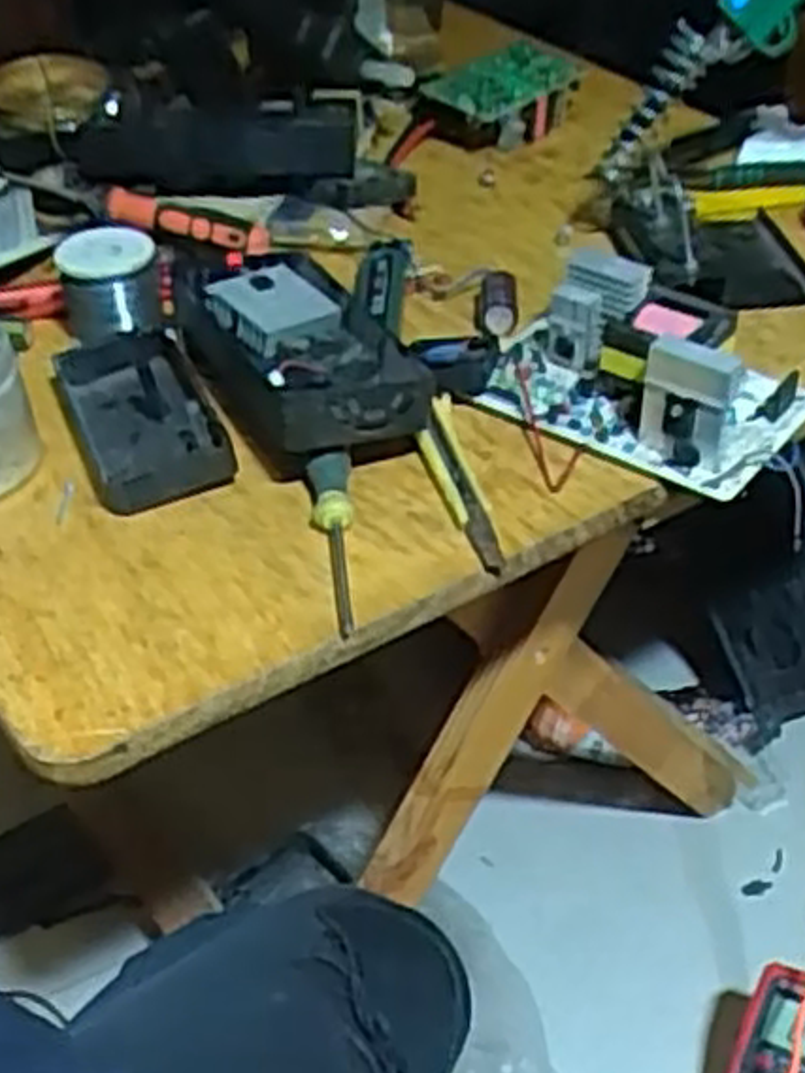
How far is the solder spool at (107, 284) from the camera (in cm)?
69.9
